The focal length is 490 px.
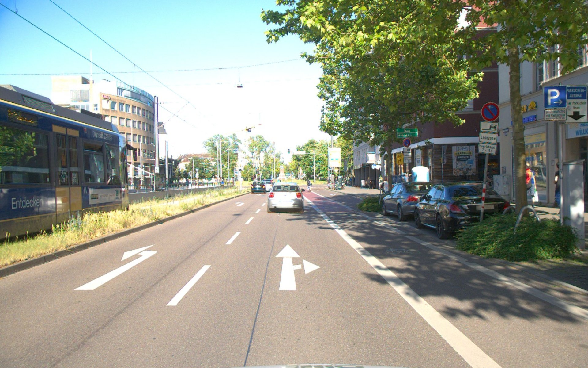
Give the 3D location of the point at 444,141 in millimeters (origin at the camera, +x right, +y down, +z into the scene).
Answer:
(11483, -2936, 38952)

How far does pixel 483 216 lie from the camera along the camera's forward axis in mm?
11758

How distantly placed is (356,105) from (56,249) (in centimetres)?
2049

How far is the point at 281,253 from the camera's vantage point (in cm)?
1030

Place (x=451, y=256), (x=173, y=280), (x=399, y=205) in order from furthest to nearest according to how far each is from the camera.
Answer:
(x=399, y=205) → (x=451, y=256) → (x=173, y=280)

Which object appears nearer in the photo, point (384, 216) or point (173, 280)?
point (173, 280)

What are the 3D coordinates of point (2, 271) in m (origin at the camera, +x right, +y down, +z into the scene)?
(-4.64, 1.36, 7.75)

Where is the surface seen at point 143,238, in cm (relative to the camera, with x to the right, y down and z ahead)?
(-398, 140, 1265)

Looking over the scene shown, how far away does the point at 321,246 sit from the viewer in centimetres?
1151

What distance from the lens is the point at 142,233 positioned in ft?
45.6

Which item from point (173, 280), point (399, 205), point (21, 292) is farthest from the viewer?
point (399, 205)

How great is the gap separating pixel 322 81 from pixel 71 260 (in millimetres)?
20388

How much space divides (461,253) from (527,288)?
3551 millimetres

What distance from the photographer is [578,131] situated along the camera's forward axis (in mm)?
19618

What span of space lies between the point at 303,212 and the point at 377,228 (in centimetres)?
783

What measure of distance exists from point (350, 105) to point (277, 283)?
1822cm

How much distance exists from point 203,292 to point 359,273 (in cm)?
270

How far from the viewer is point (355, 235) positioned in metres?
14.2

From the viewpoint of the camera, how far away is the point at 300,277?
776 centimetres

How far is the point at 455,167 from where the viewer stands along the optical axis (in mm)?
38894

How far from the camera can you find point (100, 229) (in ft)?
41.4

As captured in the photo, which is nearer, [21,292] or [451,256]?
[21,292]

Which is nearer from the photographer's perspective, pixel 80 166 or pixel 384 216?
pixel 80 166
